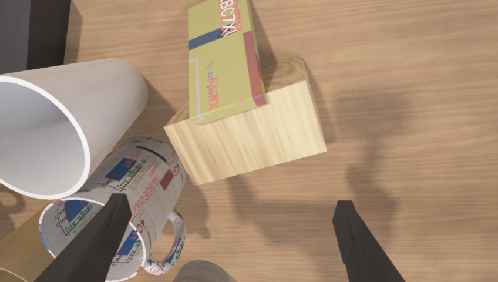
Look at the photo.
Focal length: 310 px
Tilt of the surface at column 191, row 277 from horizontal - 81 deg
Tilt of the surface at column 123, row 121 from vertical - 6 deg
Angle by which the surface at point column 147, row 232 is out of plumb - 0 deg
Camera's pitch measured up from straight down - 27 deg
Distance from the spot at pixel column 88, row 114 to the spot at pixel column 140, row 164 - 7.7 cm
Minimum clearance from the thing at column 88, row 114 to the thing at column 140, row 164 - 0.6 cm
